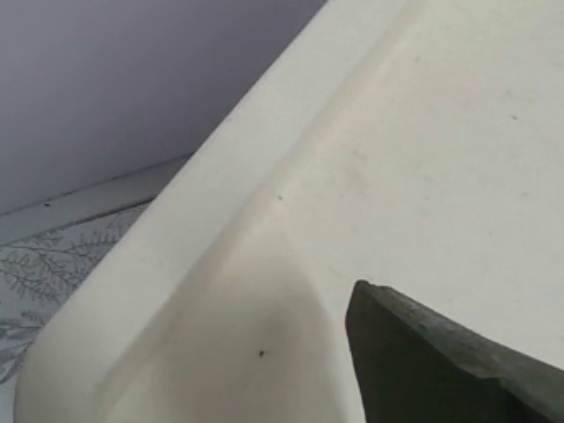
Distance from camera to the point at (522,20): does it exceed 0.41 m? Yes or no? no
